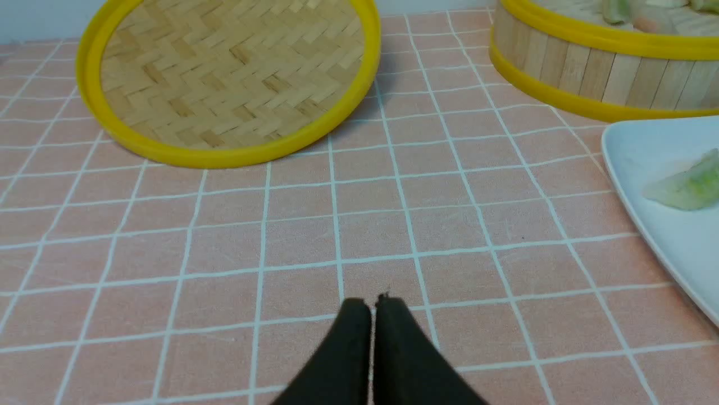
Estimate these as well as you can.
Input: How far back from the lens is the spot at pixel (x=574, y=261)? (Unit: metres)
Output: About 0.30 m from the camera.
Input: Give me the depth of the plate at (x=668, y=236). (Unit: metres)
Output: That's 0.32 m.
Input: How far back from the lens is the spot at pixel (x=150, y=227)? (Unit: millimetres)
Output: It's 332 mm away.
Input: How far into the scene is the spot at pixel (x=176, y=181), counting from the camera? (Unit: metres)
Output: I'd say 0.37 m.
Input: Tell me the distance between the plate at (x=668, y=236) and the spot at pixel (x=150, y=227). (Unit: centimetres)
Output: ~33 cm
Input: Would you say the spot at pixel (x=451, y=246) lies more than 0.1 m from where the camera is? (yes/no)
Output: Yes
